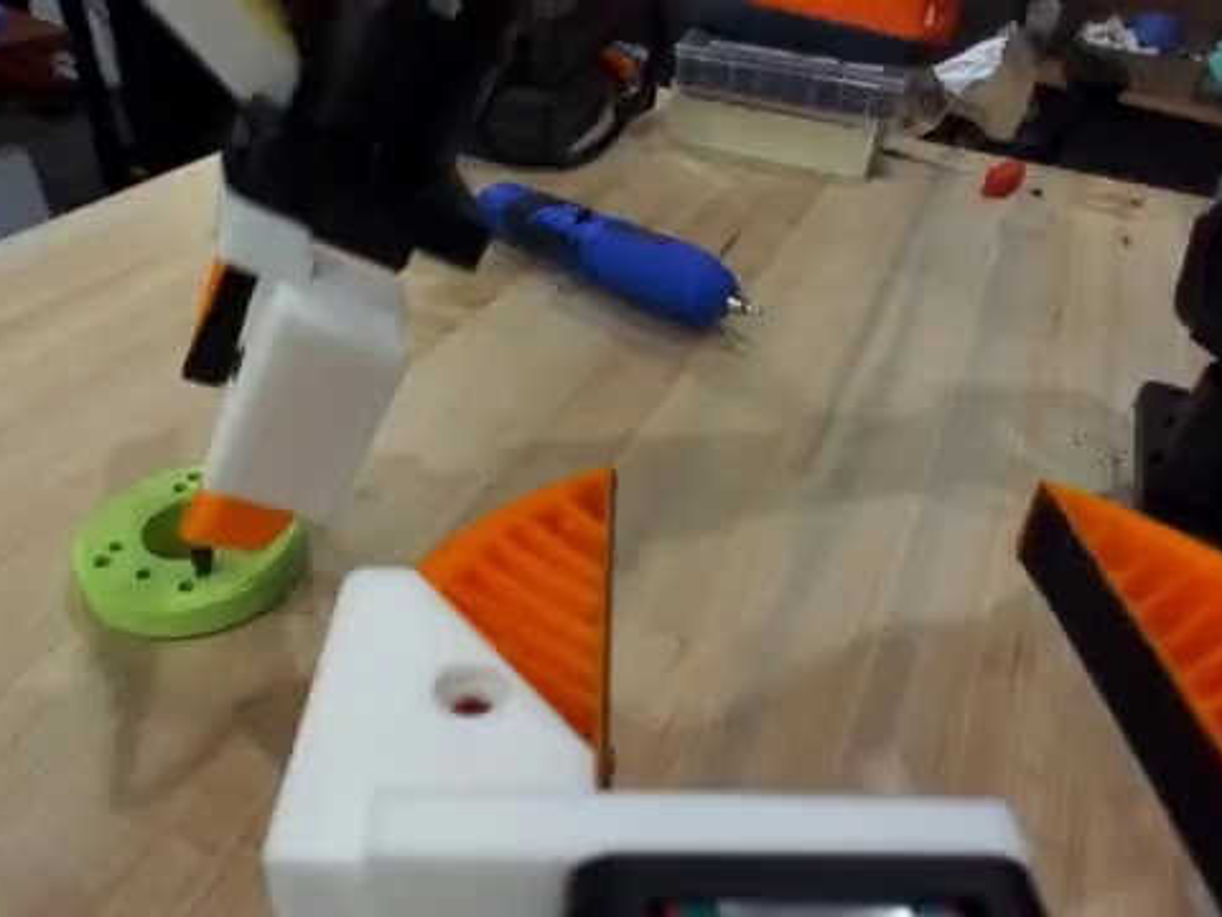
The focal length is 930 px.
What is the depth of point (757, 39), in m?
0.800
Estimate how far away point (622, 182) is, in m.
0.771
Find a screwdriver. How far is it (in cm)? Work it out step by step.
Position in the image: (658, 271)
Edge pixels: (604, 290), (631, 224)
Size in the image = √((631 − 604)² + (290 − 224)²) = 71 px
Actual size ≈ 4.4 cm
Depth = focal length × actual size / size in the image = 930 × 4.4 / 71 = 57.6 cm
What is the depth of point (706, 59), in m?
0.797
